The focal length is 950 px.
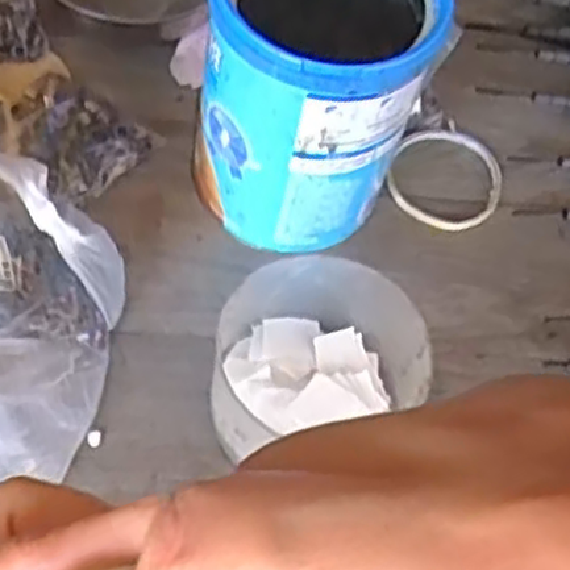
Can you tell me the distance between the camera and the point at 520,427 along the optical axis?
105mm

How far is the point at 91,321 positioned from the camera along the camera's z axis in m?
0.545

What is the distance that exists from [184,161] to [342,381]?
0.637 ft

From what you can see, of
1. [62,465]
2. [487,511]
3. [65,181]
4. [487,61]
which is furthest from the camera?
[487,61]

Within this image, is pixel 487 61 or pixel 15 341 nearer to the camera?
pixel 15 341

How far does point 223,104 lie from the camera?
1.739 ft

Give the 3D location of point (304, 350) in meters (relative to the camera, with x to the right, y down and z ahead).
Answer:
(0.011, 0.039, 0.558)

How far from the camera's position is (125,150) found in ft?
2.032

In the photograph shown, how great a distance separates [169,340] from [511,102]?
0.315 meters

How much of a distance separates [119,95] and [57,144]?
0.083 meters

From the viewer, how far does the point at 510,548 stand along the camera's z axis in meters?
0.091

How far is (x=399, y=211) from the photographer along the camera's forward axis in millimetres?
638

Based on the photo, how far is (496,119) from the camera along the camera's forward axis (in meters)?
0.701

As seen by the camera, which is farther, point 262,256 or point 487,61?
point 487,61

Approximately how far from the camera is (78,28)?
0.681m

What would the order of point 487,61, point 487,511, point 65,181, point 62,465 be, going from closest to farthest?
point 487,511 → point 62,465 → point 65,181 → point 487,61

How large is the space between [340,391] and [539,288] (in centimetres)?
17.3

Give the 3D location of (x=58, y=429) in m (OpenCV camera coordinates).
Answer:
(-0.125, 0.080, 0.518)

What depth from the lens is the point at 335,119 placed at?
50.3 centimetres

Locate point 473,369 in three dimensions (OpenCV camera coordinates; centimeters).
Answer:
(11.6, 5.2, 59.1)

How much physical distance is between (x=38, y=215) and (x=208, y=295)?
131 mm

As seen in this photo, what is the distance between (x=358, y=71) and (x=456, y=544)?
402 millimetres

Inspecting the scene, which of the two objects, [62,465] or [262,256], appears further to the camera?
[262,256]
